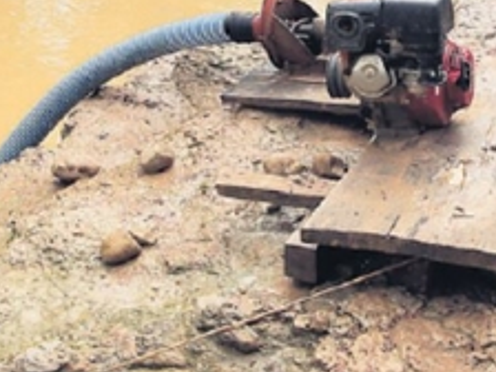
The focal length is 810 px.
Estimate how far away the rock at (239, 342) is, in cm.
185.4
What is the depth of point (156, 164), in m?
2.781
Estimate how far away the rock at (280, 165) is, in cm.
254.1
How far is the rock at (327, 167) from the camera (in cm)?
245.5
